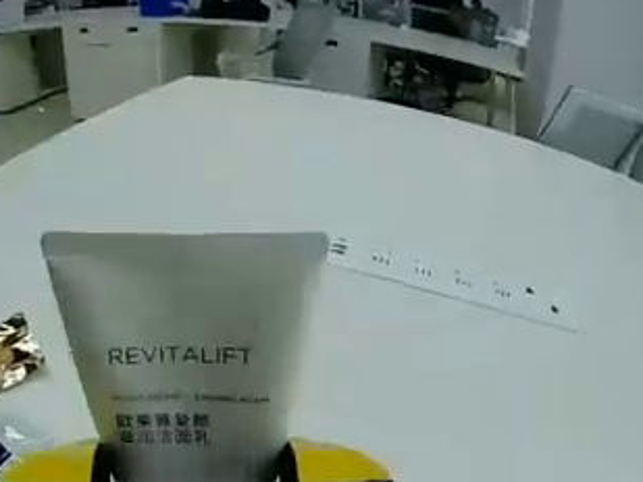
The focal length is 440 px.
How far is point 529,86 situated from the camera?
8.435 feet

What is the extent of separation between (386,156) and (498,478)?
1.604ft

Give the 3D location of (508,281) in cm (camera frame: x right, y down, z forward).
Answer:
(19.5, 3.9, 42.3)

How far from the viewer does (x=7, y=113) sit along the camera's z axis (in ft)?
9.268

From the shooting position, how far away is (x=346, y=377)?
0.982ft

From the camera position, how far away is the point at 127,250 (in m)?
0.080

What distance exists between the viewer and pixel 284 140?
658 millimetres

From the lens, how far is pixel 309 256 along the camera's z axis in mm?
93

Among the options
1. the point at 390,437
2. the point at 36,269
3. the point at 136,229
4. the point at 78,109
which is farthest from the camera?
the point at 78,109

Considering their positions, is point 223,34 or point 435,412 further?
point 223,34

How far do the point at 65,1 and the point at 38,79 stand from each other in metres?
1.292

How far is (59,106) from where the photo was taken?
2956 mm

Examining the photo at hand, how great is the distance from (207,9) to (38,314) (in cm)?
254.3

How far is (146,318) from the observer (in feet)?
0.270

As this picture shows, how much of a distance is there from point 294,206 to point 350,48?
6.054 feet

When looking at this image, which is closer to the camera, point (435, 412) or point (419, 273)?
point (435, 412)

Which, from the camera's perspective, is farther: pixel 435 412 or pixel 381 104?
pixel 381 104

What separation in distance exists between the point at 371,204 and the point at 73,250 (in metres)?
0.451

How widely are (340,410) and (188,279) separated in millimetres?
220

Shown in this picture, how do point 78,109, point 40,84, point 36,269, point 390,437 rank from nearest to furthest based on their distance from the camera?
point 390,437
point 36,269
point 78,109
point 40,84

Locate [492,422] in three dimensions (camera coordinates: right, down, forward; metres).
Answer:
(0.129, 0.124, 0.280)

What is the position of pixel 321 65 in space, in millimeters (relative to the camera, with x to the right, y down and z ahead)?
(36, -866, 2075)

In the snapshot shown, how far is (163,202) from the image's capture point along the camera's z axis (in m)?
0.462
